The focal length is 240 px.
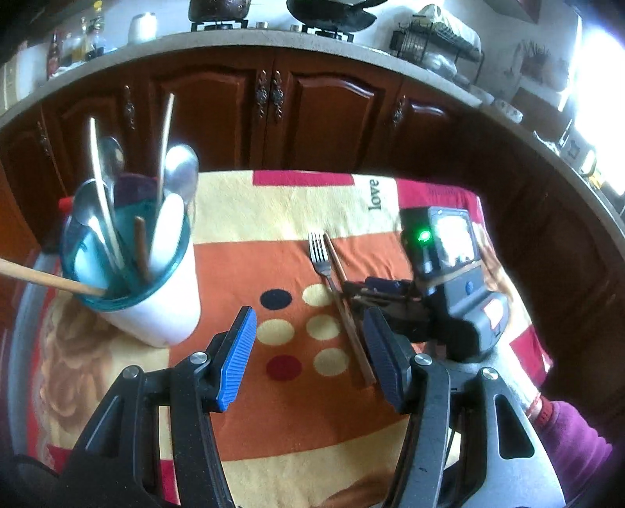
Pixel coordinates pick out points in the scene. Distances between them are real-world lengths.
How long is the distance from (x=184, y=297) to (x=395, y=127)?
814 mm

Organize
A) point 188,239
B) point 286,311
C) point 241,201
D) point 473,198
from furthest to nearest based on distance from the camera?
point 473,198, point 241,201, point 286,311, point 188,239

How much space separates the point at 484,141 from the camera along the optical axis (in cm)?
66.0

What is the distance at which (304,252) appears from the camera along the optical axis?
1.067ft

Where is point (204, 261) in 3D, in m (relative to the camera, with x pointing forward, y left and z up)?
(0.287, 0.133, -0.007)

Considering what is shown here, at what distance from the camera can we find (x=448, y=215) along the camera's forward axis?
0.169m

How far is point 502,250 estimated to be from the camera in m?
0.668

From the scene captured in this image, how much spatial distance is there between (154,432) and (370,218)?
374 millimetres

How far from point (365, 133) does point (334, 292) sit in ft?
2.086

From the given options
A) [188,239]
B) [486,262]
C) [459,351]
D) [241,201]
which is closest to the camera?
[459,351]

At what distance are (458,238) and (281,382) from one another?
20.7 centimetres

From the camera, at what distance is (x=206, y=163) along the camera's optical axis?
26.54 inches

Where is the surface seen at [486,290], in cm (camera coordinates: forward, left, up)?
(16.2, -15.0, -2.9)

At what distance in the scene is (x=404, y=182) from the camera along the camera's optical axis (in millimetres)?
401

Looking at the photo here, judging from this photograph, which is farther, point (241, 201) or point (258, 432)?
point (241, 201)

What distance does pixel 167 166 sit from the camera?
140mm

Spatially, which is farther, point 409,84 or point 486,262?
point 409,84

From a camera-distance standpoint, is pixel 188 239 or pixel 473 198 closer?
pixel 188 239

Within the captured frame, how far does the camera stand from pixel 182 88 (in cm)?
46.6

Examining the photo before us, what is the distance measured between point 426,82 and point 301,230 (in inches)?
27.01

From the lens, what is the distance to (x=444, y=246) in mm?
151

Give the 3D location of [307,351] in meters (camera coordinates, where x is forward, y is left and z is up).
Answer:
(0.239, 0.002, -0.100)

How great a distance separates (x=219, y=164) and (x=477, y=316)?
764 millimetres
